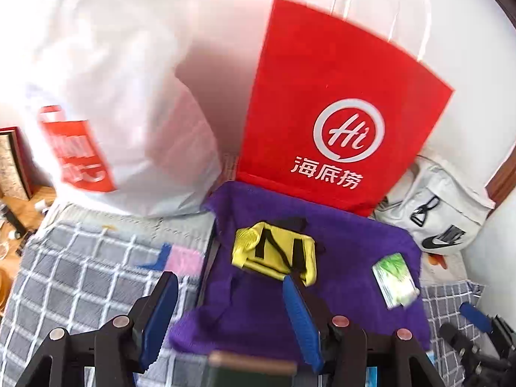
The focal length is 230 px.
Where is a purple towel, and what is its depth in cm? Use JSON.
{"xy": [271, 318], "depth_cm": 23.7}
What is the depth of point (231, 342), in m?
0.208
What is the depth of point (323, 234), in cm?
31.0
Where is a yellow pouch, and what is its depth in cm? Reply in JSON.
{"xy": [274, 253], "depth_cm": 26.4}
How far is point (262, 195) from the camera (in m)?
0.300
